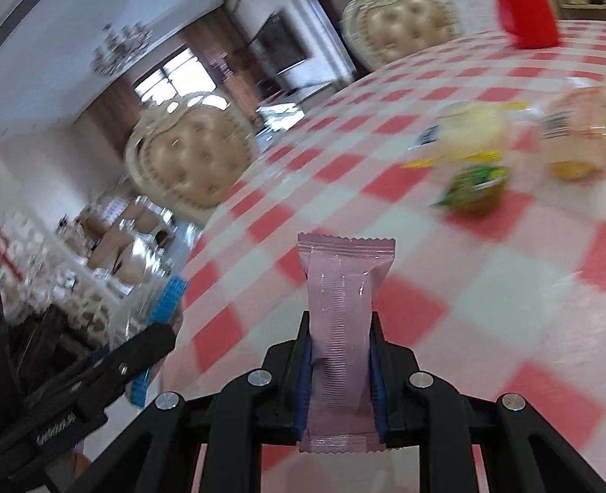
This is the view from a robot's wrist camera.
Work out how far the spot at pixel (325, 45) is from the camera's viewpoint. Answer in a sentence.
The spot at pixel (325, 45) appears at a camera distance of 97.2 in.

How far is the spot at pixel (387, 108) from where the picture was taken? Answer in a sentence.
Measured from the camera, the spot at pixel (387, 108) is 18.4 in away.

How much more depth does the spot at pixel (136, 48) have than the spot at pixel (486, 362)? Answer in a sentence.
Seen from the camera, the spot at pixel (136, 48) lies further off than the spot at pixel (486, 362) by about 103.1 in.

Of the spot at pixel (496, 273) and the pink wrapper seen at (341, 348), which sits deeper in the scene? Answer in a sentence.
Between the spot at pixel (496, 273) and the pink wrapper seen at (341, 348), the one lying at greater depth is the spot at pixel (496, 273).

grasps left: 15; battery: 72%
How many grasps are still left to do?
15 grasps

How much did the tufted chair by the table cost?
I can't tell from a photo how much the chair cost.

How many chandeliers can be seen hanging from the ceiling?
There is one chandelier.

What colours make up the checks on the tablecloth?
Red and white

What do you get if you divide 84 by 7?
Dividing 84 by 7 gives 12.

